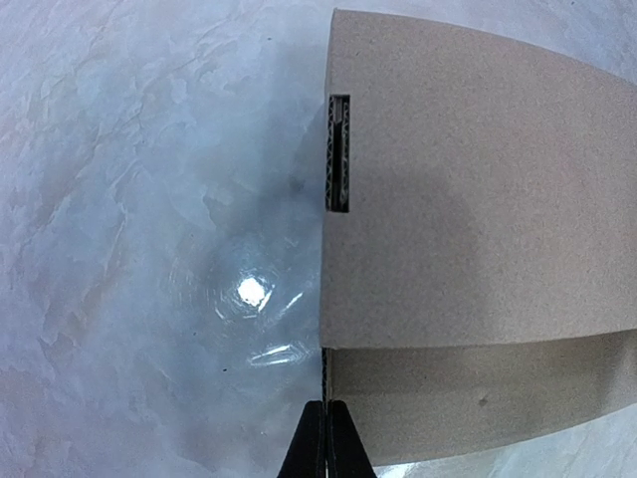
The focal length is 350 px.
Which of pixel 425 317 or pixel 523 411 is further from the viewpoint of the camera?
pixel 523 411

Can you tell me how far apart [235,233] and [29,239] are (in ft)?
0.363

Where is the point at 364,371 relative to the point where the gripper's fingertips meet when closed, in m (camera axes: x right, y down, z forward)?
(0.015, -0.003, 0.026)

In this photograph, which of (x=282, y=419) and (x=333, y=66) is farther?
(x=282, y=419)

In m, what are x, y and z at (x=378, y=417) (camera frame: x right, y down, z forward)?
(0.022, 0.067, 0.120)

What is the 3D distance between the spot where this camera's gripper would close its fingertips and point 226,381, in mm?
50

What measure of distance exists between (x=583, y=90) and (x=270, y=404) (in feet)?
0.528

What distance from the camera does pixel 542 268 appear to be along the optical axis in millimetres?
77

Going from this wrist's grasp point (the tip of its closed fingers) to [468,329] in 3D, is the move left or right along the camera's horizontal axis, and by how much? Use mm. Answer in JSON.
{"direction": "right", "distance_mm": 33}

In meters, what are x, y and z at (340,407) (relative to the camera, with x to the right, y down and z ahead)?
(0.006, 0.044, 0.086)

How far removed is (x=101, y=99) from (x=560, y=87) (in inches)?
7.57

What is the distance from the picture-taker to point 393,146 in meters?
0.079

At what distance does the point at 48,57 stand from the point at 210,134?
5.20 inches

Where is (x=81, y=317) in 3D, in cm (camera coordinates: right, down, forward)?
(-10.6, 3.4, 12.9)

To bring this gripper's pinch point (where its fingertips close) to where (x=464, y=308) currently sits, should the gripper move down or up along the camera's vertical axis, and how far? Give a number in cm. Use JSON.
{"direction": "up", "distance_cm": 3.5}

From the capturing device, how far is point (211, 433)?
0.124m

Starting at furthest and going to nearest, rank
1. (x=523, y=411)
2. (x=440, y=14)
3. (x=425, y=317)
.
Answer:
1. (x=440, y=14)
2. (x=523, y=411)
3. (x=425, y=317)

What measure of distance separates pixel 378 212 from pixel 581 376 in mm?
134

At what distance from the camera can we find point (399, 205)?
7.8cm

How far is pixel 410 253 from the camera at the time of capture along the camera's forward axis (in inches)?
3.01

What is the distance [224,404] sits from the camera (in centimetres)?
12.5

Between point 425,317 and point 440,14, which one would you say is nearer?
point 425,317

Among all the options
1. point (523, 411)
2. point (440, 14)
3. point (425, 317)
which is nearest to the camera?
point (425, 317)

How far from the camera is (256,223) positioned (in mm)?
134

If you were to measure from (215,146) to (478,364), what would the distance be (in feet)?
0.447

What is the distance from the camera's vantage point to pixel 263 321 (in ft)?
0.425

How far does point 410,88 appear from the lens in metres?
0.081
